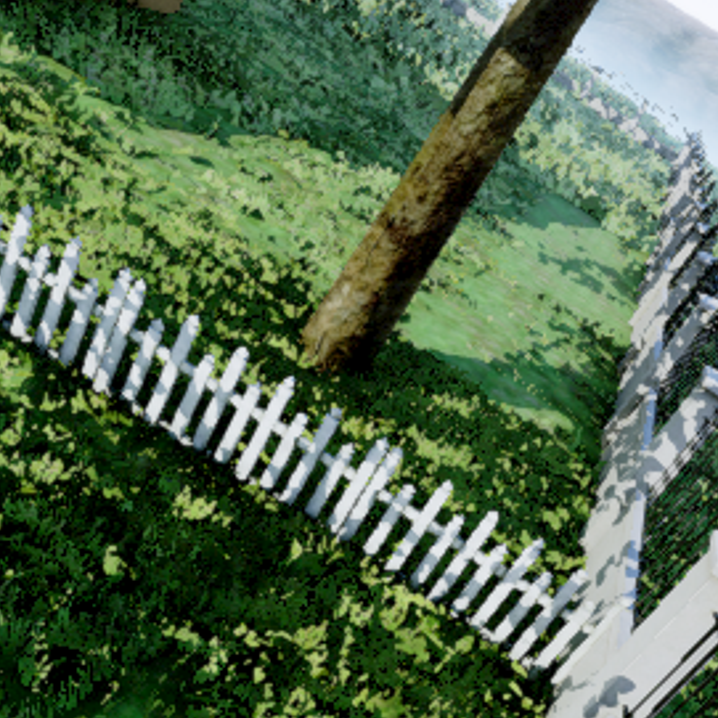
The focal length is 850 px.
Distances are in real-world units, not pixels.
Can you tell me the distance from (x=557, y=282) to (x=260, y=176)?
21.3 feet

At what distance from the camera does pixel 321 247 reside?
38.9 ft

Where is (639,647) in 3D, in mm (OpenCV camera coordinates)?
(1751, 1805, 4897)

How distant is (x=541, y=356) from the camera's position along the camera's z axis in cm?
1287

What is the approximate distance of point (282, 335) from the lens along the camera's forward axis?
29.9 feet

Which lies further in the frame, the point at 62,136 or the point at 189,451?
the point at 62,136

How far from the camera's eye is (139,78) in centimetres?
1355

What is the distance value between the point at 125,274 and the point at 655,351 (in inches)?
330

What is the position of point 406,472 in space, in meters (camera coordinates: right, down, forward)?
(0.48, 1.08, 7.85)

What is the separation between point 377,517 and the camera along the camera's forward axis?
726cm

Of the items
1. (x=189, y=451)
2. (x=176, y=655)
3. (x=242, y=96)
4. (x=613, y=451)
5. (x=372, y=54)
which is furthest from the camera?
(x=372, y=54)

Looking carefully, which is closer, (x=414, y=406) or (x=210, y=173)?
(x=414, y=406)

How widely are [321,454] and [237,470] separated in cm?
75

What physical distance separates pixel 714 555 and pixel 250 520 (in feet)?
11.3

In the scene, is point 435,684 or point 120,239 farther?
point 120,239

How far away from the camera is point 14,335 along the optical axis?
7.26m

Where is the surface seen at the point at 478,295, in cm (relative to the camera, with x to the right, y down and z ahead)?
(197, -96, 1361)

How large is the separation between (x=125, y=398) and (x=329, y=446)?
5.87 ft

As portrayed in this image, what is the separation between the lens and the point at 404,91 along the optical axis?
956 inches

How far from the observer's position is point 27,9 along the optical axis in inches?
520

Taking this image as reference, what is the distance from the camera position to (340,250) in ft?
40.1

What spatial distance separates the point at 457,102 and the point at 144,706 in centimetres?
566

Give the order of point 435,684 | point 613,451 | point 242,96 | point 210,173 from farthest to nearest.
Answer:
1. point 242,96
2. point 210,173
3. point 613,451
4. point 435,684
